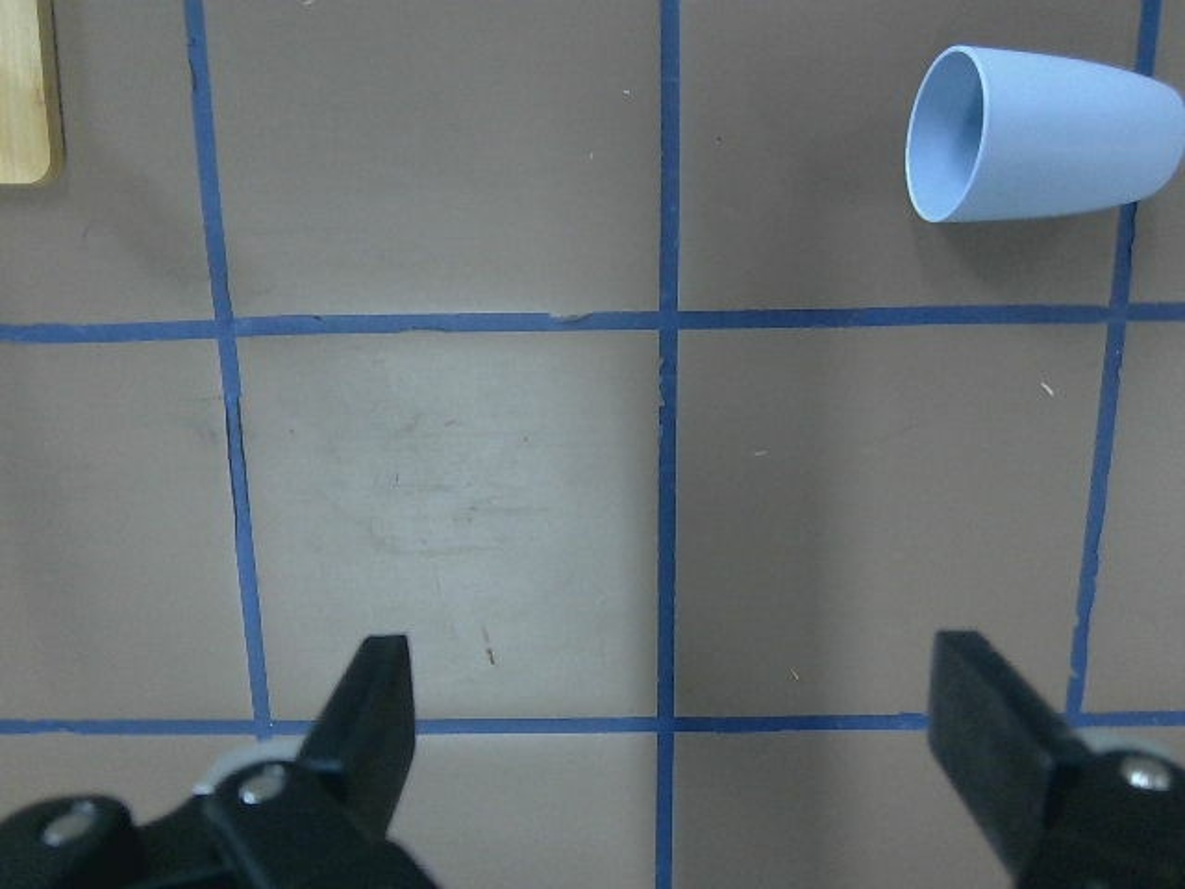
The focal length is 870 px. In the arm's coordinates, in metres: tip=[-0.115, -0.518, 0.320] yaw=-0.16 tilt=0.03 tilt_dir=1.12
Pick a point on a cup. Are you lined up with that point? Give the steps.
Cup: pixel (1019, 134)
Going straight down, the gripper lands at: (637, 408)
Error right in the picture ≈ 0.165 m
Error up in the picture ≈ 0.128 m
Picture right, in the arm's axes = (cos(yaw), sin(yaw)) = (cos(-0.16), sin(-0.16)) = (0.987, -0.159)
Picture up, in the arm's axes = (-sin(yaw), cos(yaw)) = (0.159, 0.987)
Move = error right × picture right + error up × picture up = 0.165 × (0.987, -0.159) + 0.128 × (0.159, 0.987) = (0.183, 0.100) m
New position = tip + move = (-0.115, -0.518) + (0.183, 0.100) = (0.068, -0.418) m
Distance to move = √(0.183² + 0.100²) = 0.209 m
Lined up (within 0.02 m)? 0.209 ≥ 0.02, so no
